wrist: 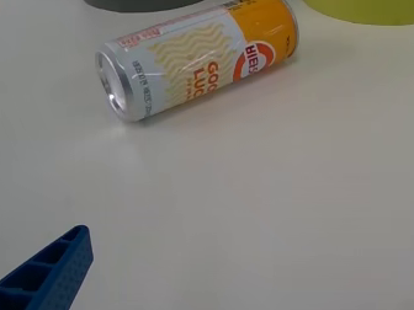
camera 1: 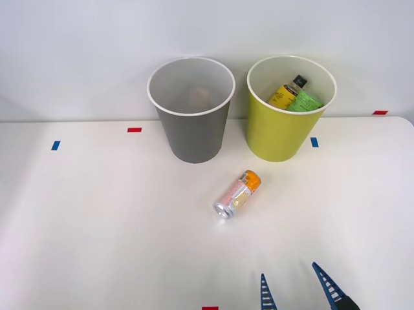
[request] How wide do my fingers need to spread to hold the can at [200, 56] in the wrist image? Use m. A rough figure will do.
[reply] 0.05 m
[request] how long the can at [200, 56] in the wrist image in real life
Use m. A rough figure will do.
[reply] 0.14 m
